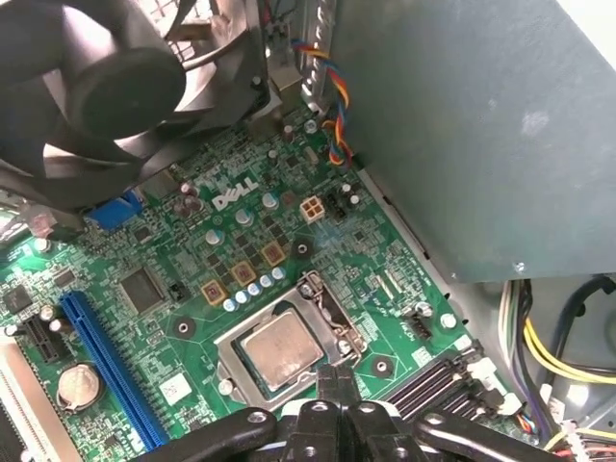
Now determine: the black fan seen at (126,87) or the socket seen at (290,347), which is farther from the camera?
socket
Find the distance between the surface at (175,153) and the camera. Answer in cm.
16.1
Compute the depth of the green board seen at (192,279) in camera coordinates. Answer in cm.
20.4
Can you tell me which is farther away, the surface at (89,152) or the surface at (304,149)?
surface at (304,149)
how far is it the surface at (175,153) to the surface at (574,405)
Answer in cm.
24.8
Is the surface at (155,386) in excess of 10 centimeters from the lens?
Yes.
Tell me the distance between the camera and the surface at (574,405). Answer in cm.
21.1
